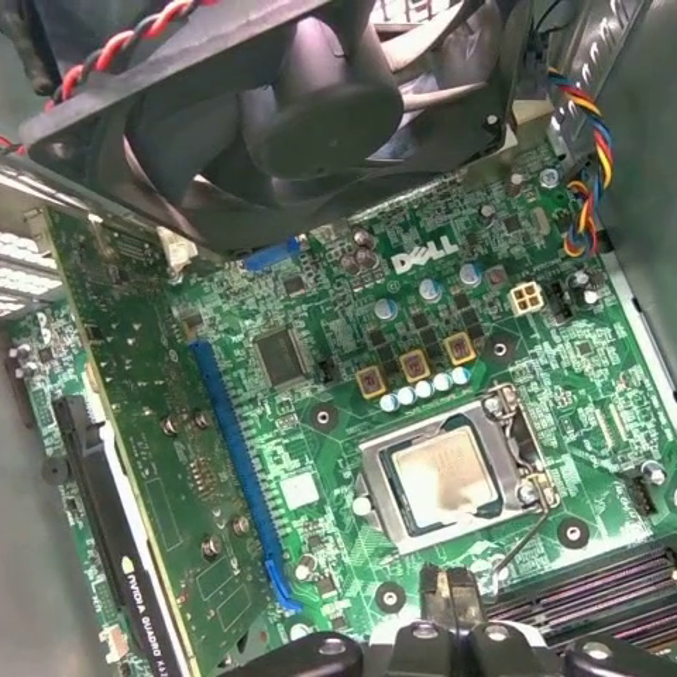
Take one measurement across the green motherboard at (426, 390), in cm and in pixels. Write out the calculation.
Physical span ≈ 18.4 cm
Endpoints: (118, 446), (639, 353)
Span in the image = √((639 − 118)² + (446 − 353)²) = 529 px
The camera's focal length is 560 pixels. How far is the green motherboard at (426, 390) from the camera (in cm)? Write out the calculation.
Distance from the camera = focal length × physical span / span in the image = 560 × 18.4 / 529 = 19.5 cm
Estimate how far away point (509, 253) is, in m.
0.220
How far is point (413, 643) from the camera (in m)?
0.101
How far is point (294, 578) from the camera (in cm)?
22.1
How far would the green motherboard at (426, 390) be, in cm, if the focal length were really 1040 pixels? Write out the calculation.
Distance from the camera = focal length × physical span / span in the image = 1040 × 18.4 / 529 = 36.2 cm
